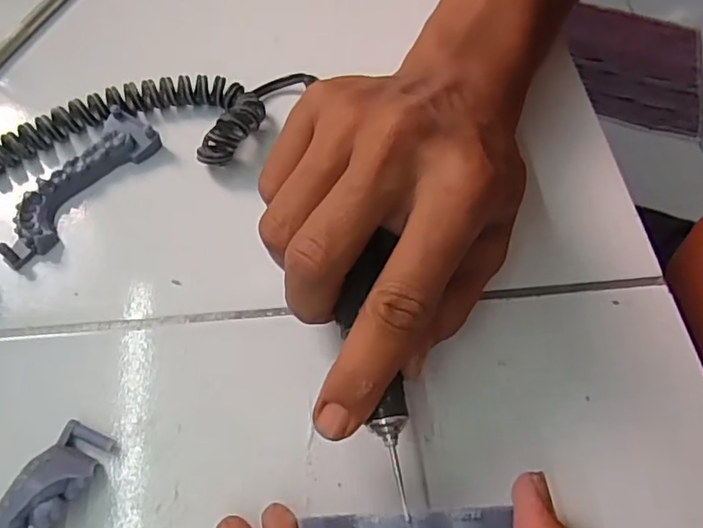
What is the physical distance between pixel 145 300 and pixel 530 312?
6.73 inches

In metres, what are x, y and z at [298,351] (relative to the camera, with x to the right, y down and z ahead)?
(-0.023, 0.036, 0.247)

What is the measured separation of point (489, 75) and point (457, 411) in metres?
0.14

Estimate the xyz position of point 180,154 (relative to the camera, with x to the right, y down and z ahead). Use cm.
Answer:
(-8.7, -5.6, 28.0)

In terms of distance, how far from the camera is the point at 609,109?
129.0 cm

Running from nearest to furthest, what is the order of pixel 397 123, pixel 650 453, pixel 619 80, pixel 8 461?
pixel 397 123
pixel 8 461
pixel 650 453
pixel 619 80

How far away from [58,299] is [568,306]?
0.23 m

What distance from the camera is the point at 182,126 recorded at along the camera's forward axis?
286mm

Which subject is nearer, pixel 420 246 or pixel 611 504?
pixel 420 246

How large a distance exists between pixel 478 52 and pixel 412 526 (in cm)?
19.5

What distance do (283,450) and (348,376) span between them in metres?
0.05

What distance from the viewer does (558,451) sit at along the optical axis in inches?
9.50

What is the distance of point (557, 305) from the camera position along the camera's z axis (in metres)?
0.27

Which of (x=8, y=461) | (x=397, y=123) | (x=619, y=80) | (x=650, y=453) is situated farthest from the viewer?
(x=619, y=80)

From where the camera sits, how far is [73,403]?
0.23 meters

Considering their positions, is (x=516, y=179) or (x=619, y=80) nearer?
(x=516, y=179)

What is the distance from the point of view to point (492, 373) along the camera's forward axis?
25.1 centimetres

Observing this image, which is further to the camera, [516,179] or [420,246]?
[516,179]

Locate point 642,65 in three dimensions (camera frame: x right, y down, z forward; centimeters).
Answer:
(67.3, -46.6, 134.4)

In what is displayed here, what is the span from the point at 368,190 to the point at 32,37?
0.24 m

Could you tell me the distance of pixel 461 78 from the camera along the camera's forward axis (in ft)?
0.81

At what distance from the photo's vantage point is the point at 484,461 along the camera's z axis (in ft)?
0.78

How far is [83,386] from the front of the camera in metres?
0.23
